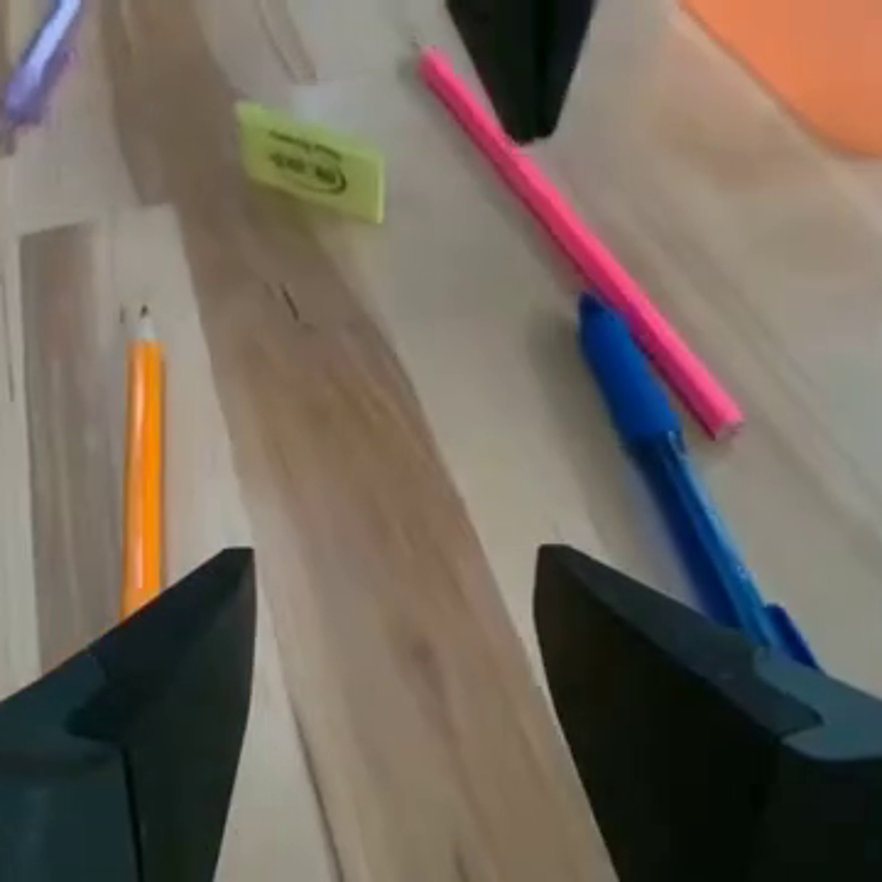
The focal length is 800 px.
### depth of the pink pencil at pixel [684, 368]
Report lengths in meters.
0.179 m

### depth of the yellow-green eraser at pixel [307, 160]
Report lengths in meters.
0.215 m

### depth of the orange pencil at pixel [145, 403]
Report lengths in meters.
0.180 m

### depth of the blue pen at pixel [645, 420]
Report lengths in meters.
0.168 m

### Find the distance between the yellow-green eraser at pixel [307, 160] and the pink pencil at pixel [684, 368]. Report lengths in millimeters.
111 mm

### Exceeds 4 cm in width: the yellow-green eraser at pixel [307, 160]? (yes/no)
no

